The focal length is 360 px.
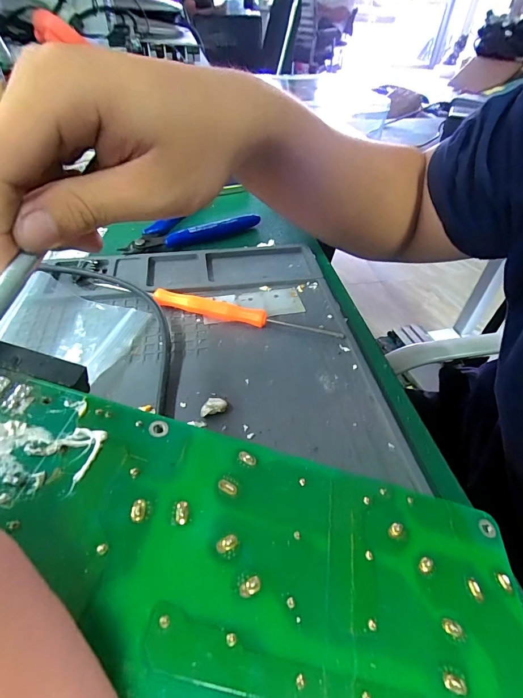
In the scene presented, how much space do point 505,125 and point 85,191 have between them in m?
0.258

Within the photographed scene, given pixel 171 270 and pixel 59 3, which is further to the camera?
pixel 59 3

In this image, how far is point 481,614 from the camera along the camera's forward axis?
0.338 ft

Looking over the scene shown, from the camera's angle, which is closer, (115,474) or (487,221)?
(115,474)

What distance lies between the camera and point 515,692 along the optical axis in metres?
0.092

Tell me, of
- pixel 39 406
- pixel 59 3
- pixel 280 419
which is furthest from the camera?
pixel 59 3

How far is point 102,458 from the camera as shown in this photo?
0.107 m

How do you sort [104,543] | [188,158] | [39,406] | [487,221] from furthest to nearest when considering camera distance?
[487,221], [188,158], [39,406], [104,543]

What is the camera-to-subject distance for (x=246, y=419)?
18.6cm

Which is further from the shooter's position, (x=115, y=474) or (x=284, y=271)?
(x=284, y=271)

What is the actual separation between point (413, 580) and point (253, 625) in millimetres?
49

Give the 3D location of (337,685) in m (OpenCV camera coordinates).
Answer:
(0.018, 0.078, 0.084)

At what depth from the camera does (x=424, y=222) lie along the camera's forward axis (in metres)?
0.315

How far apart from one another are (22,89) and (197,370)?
0.139m

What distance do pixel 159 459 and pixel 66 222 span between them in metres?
0.100

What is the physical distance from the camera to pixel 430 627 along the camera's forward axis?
3.87 inches

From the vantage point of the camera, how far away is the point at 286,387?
0.203m

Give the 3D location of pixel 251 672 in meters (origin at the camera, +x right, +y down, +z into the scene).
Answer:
(-0.002, 0.074, 0.082)

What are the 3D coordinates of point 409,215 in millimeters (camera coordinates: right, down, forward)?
(123, -111, 302)

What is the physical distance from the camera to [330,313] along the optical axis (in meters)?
0.248

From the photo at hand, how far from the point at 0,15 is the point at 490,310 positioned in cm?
229.1

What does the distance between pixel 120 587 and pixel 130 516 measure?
16 mm

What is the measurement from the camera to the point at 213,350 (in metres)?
0.221
